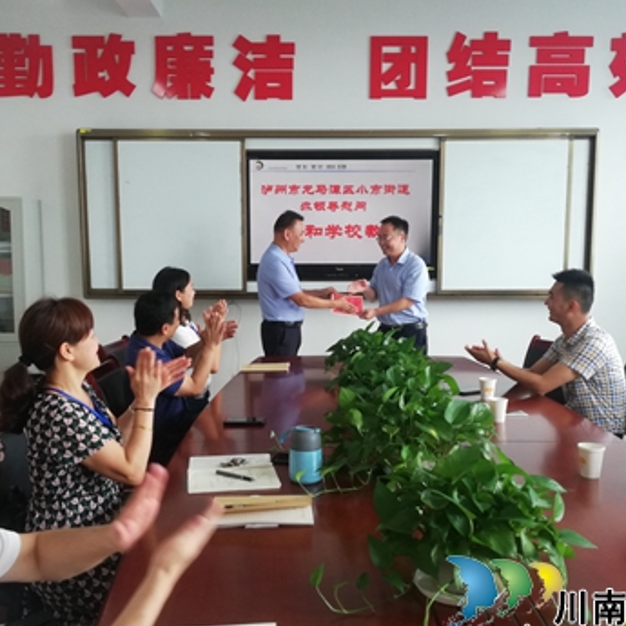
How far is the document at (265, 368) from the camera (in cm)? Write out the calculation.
Edges: (242, 368), (289, 367)
Physical span ≈ 25.8 cm
Apparent span = √((289 - 242)² + (368 - 367)²) = 47 px
Focal length ≈ 760 px
Depth = focal length × physical span / apparent span = 760 × 25.8 / 47 = 417.2 cm
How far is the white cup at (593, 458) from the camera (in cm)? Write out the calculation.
Edges: (591, 442), (591, 479)
Physical span ≈ 10.2 cm
Apparent span = 479 - 442 = 37 px
Depth = focal length × physical span / apparent span = 760 × 10.2 / 37 = 209.5 cm
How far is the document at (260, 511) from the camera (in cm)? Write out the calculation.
Edges: (221, 517), (313, 515)
Physical span ≈ 22.2 cm
Apparent span = √((313 - 221)² + (517 - 515)²) = 92 px
Depth = focal length × physical span / apparent span = 760 × 22.2 / 92 = 183.4 cm
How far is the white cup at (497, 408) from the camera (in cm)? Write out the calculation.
Edges: (497, 396), (497, 424)
Physical span ≈ 10.1 cm
Apparent span = 424 - 396 = 28 px
Depth = focal length × physical span / apparent span = 760 × 10.1 / 28 = 274.1 cm
